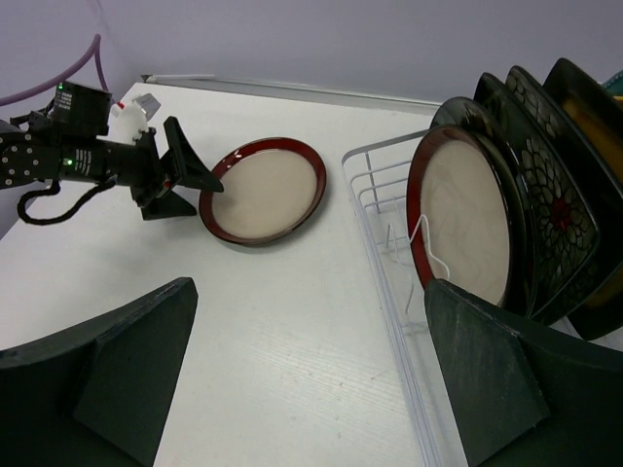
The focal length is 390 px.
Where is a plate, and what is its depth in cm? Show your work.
Location: (274, 177)
Edges: (203, 220), (322, 161)
Span in pixels = √((322 − 203)² + (220 − 161)²) = 133 px
True span ≈ 19.9 cm
Depth = focal length × true span / span in pixels = 390 × 19.9 / 133 = 58.4 cm
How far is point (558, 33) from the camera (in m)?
0.46
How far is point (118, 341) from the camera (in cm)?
9.1
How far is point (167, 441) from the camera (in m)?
0.43
